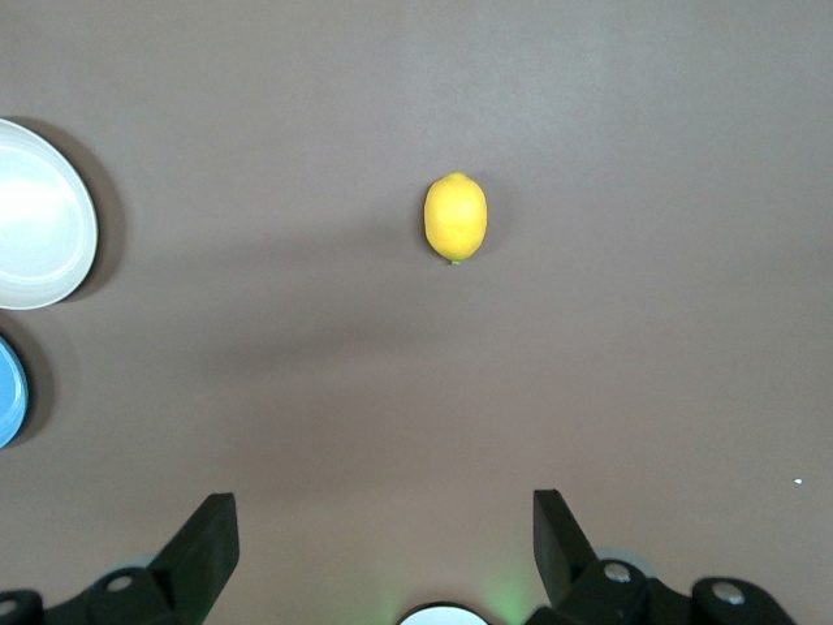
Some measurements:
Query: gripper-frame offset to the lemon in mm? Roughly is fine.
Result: right by 49 millimetres, up by 130 millimetres, forward by 344 millimetres
